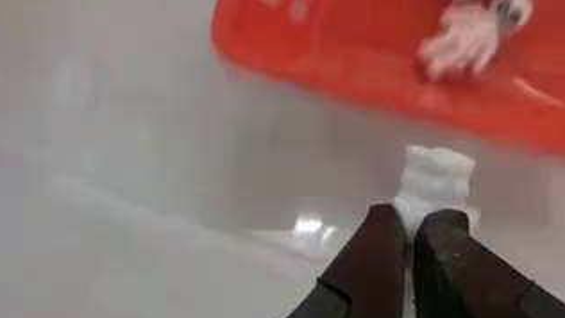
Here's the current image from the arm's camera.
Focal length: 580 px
farther item, point [265, 13] vs point [75, 13]: point [75, 13]
depth at point [42, 131]: 8.0 inches
point [285, 147] camera range: 7.5 inches
range to point [199, 254]: 7.8 inches
depth to point [104, 97]: 7.8 inches
